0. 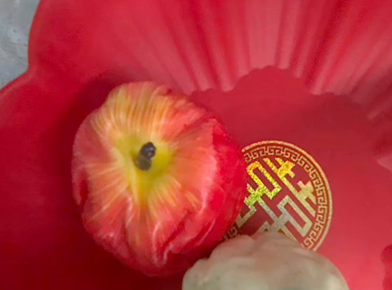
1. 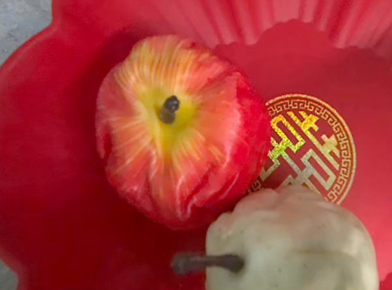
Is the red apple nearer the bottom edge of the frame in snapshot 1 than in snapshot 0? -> No
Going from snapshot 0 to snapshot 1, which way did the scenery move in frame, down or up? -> Up
